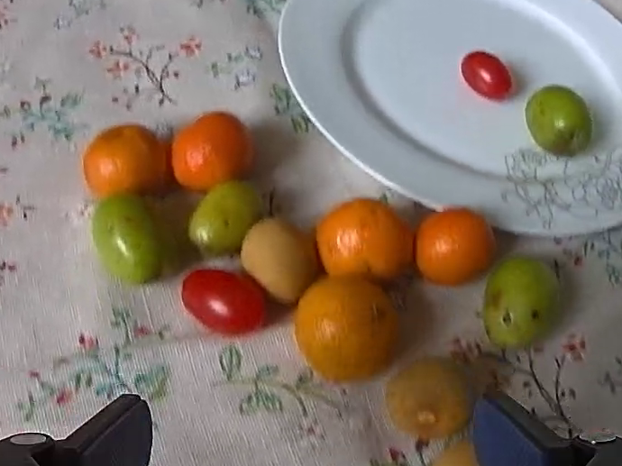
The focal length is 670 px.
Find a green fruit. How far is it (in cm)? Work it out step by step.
Pixel: (520, 294)
Edge pixels: (521, 257), (521, 347)
Size in pixels = 347 - 257 = 90 px
True size: about 3.2 cm
Depth = focal length * true size / size in pixels = 670 * 3.2 / 90 = 23.8 cm
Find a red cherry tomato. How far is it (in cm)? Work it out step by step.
Pixel: (224, 302)
Edge pixels: (182, 302), (265, 302)
Size in pixels = 265 - 182 = 83 px
True size: about 2.8 cm
Depth = focal length * true size / size in pixels = 670 * 2.8 / 83 = 22.6 cm
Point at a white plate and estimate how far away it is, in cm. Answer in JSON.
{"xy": [375, 33], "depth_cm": 32.1}
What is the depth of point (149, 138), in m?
0.245
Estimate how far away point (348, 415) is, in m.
0.214
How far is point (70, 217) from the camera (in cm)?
24.6
